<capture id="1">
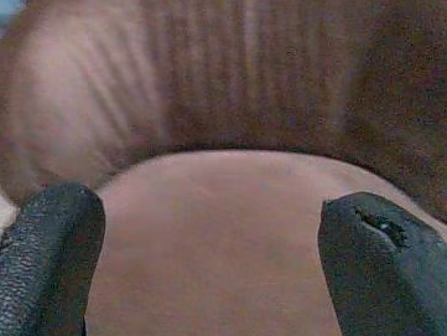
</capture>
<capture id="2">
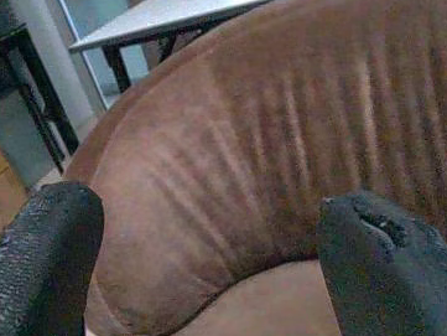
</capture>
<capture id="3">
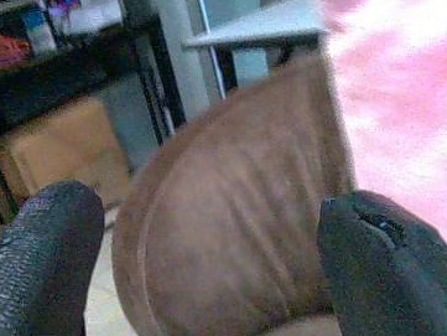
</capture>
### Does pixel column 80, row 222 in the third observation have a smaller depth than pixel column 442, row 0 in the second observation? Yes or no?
Yes

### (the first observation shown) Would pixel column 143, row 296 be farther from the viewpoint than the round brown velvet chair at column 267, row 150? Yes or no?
No

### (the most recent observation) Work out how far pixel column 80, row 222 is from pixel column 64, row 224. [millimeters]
8

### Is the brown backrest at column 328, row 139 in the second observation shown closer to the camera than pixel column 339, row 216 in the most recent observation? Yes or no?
No

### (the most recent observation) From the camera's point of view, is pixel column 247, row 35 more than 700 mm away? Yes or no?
Yes

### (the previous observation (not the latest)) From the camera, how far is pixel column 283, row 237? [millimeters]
778

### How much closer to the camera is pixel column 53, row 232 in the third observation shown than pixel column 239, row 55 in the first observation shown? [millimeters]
814

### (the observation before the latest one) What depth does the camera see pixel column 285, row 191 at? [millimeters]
749

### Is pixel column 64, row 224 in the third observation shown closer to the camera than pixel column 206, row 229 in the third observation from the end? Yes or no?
Yes

